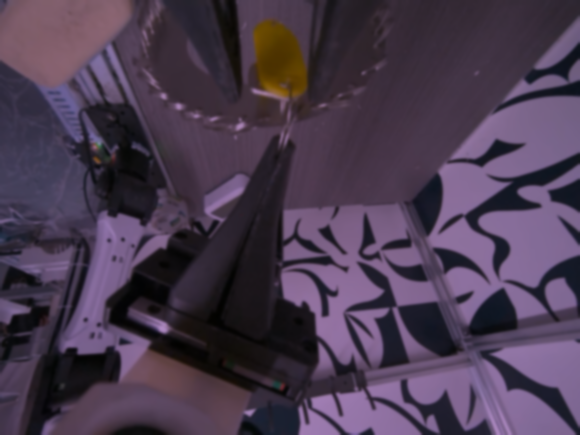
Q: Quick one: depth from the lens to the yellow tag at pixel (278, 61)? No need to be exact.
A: 4 in
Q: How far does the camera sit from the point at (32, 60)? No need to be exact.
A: 11 in
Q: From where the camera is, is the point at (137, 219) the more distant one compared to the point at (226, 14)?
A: yep
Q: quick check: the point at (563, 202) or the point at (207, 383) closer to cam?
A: the point at (207, 383)
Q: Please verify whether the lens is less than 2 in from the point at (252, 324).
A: nope
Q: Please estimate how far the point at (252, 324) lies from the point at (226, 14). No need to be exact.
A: 4 in
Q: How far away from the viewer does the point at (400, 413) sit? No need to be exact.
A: 23 in
